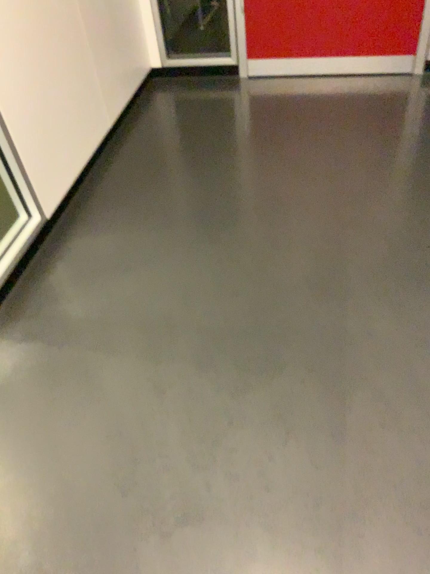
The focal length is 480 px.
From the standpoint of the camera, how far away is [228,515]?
1147 mm

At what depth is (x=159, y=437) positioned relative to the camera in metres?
1.31

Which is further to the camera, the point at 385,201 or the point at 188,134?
the point at 188,134

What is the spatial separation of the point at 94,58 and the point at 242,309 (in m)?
1.50

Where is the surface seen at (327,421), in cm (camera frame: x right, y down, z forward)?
(30, 38, 129)

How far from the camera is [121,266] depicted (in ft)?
5.92

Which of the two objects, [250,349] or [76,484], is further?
[250,349]

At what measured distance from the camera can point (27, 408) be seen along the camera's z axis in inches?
55.7

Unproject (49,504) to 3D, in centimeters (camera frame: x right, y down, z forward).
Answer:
(-41, 56, 121)

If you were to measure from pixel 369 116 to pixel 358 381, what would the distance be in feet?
5.21

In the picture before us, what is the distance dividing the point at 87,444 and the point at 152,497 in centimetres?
24

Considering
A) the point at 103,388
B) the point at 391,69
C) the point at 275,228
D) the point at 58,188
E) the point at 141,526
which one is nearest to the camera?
the point at 141,526

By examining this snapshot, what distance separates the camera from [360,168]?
2109mm

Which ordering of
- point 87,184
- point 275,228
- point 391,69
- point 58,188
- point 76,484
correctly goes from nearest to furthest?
point 76,484 < point 275,228 < point 58,188 < point 87,184 < point 391,69

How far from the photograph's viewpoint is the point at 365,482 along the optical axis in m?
1.17

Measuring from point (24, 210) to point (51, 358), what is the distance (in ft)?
2.16

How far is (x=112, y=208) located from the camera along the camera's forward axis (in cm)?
208

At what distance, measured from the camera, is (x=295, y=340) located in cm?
149

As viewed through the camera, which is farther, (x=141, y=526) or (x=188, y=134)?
(x=188, y=134)

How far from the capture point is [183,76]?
299 cm

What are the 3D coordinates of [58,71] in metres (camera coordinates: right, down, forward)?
(-0.64, -0.86, 1.98)

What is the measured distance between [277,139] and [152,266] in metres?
1.02

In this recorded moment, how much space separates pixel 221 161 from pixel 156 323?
996 millimetres
